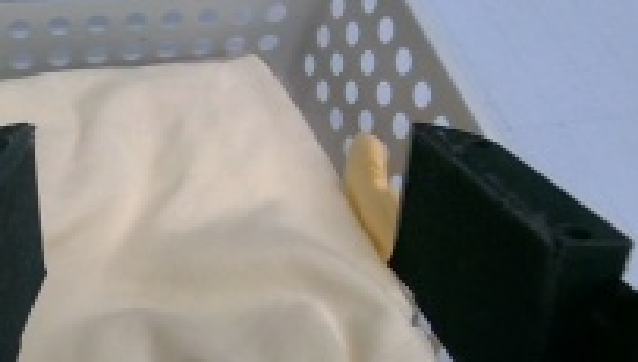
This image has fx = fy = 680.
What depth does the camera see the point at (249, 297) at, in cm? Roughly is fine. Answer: The point at (249, 297) sits about 20 cm away.
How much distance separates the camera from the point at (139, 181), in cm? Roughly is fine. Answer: Depth: 22 cm.
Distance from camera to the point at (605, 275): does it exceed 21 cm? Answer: No.
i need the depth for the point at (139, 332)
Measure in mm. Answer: The camera is 181 mm from the point at (139, 332).
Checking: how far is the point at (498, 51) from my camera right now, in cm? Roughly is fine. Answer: The point at (498, 51) sits about 38 cm away.
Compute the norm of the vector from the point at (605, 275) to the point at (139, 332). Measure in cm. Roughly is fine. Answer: approx 13 cm
